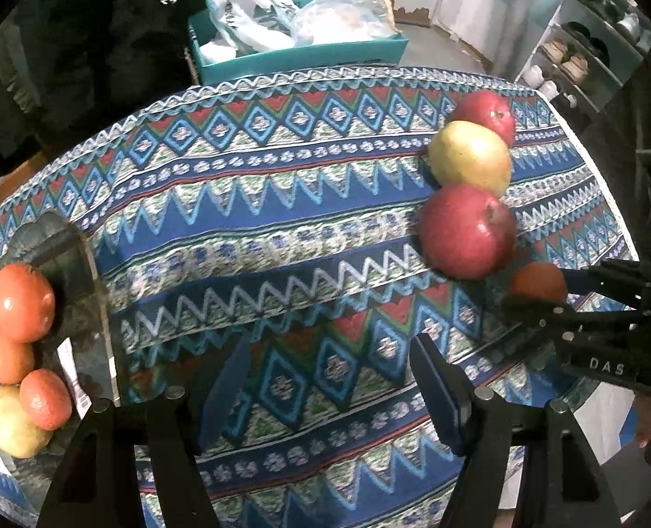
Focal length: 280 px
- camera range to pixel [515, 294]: 15.4cm
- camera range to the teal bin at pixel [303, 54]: 31.8cm
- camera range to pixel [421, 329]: 17.9cm
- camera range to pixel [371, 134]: 23.9cm
